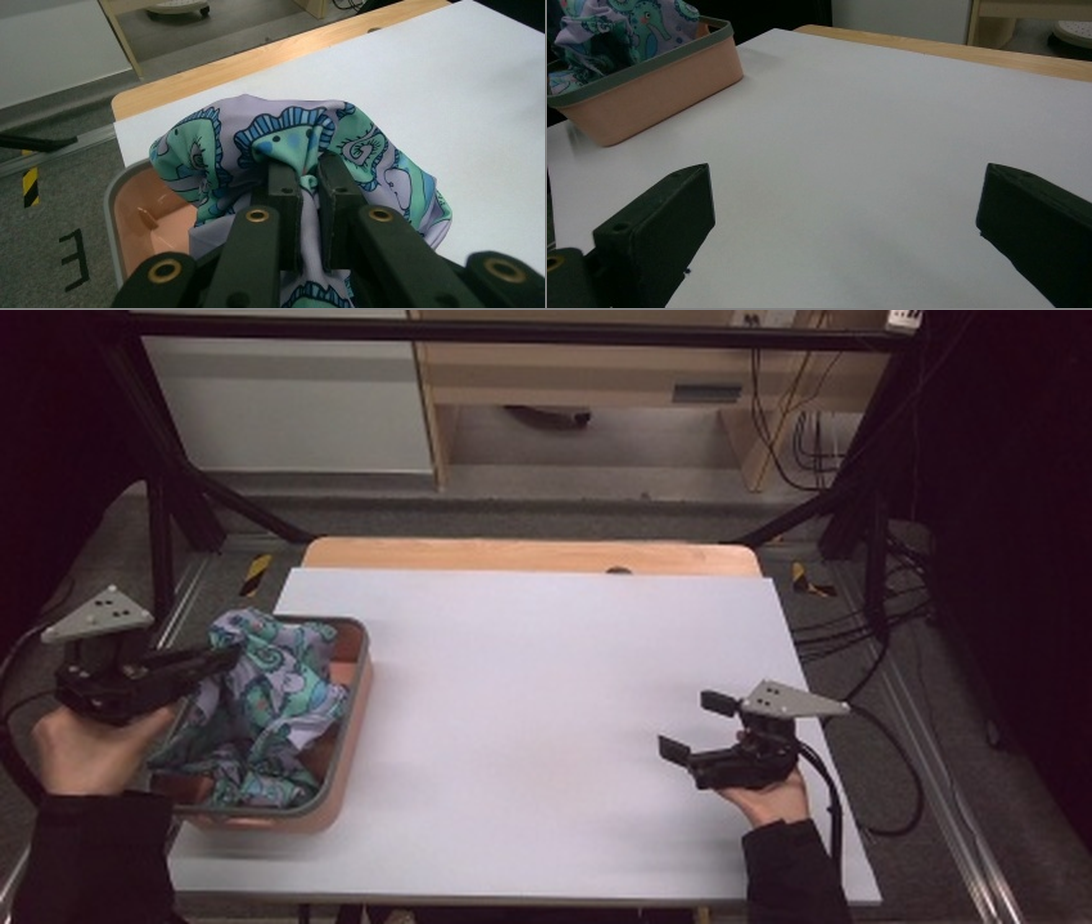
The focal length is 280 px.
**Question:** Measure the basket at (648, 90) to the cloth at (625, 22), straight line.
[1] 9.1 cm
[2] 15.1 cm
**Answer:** [1] 9.1 cm

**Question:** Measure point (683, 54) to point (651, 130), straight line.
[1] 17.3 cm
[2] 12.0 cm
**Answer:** [2] 12.0 cm

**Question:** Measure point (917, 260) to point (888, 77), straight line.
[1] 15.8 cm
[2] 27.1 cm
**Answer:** [2] 27.1 cm

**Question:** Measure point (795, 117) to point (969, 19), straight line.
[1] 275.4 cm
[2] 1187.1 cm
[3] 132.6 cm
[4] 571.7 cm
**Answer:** [3] 132.6 cm

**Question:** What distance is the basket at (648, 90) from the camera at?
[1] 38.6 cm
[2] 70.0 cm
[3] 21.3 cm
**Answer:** [1] 38.6 cm

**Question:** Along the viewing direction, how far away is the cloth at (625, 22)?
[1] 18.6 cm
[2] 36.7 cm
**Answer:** [2] 36.7 cm

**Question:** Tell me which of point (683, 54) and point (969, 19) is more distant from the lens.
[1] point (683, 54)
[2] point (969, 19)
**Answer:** [2] point (969, 19)

